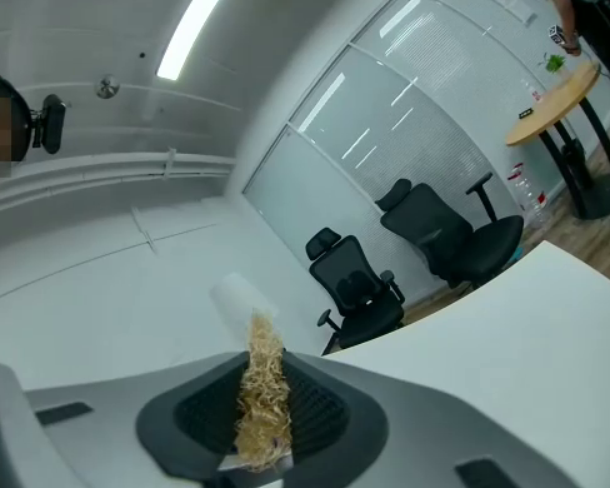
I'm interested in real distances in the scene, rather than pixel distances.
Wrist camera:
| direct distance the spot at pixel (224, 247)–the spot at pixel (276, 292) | 80.6 cm. |
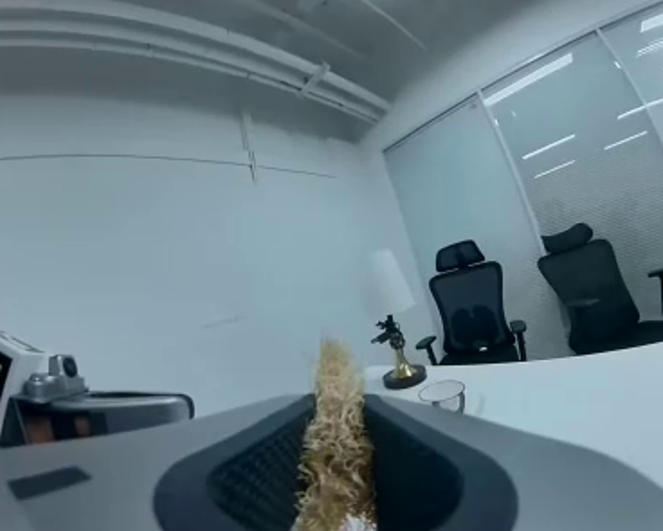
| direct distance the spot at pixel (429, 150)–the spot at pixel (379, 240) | 98.0 cm. |
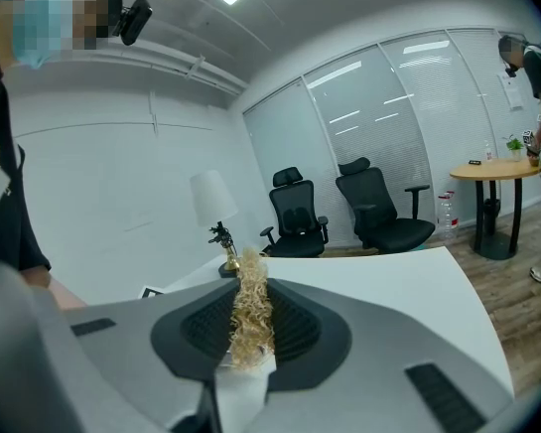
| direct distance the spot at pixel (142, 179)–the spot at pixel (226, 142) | 137.0 cm. |
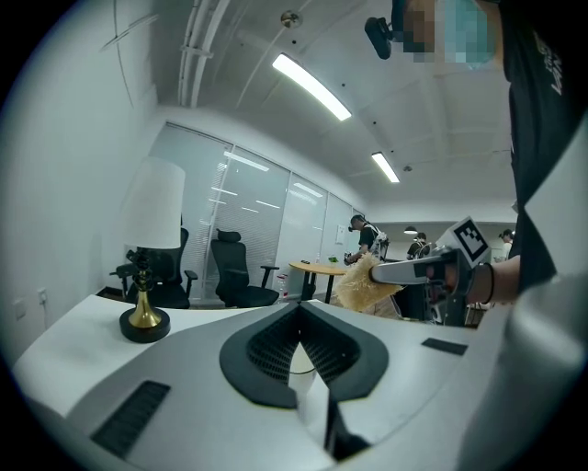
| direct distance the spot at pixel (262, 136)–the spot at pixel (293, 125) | 84.0 cm. |
